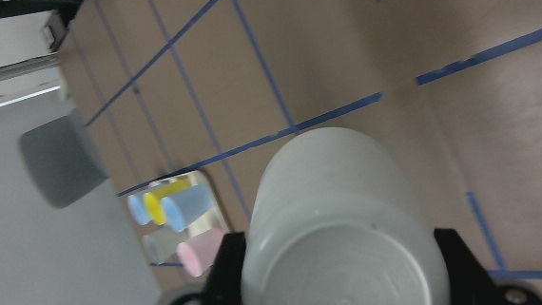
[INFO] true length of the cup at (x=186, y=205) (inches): 3.8
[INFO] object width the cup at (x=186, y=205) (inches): 2.6
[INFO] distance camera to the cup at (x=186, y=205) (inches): 34.3
